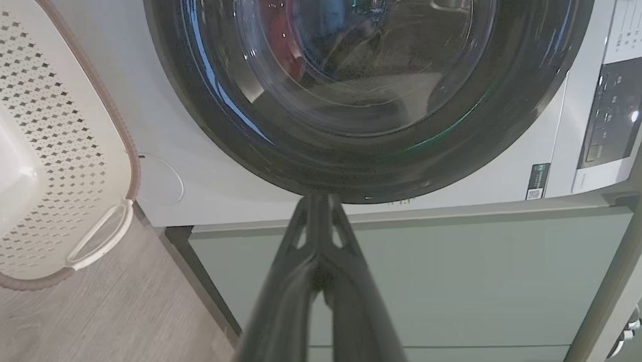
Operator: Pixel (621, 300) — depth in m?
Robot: 0.560
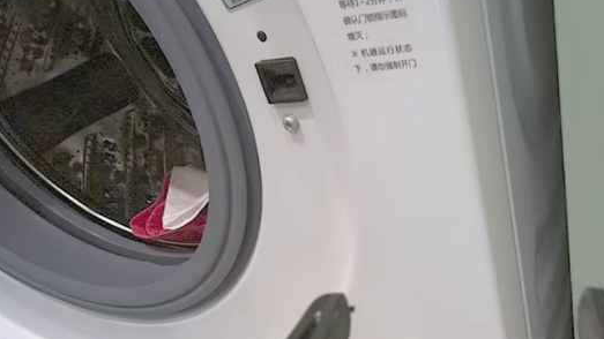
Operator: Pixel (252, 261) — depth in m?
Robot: 0.381
